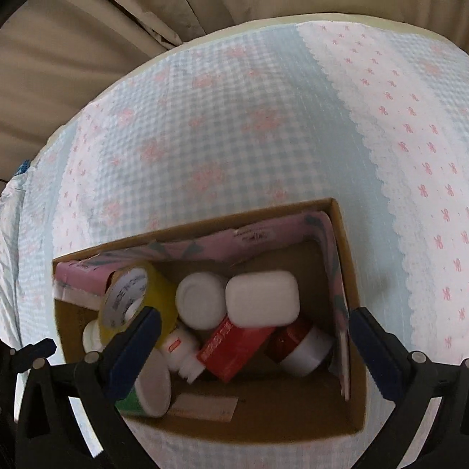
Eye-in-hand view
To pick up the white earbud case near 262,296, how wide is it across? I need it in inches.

Somewhere near 2.3 in.

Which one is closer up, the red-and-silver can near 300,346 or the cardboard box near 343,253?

Looks like the cardboard box.

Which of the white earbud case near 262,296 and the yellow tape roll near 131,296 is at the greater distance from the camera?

It's the yellow tape roll.

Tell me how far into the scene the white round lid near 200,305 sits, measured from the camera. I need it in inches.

It's 7.5 in away.

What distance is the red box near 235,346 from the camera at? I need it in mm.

Depth: 182 mm.

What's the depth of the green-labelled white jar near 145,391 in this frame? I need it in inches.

Roughly 5.4 in from the viewpoint.

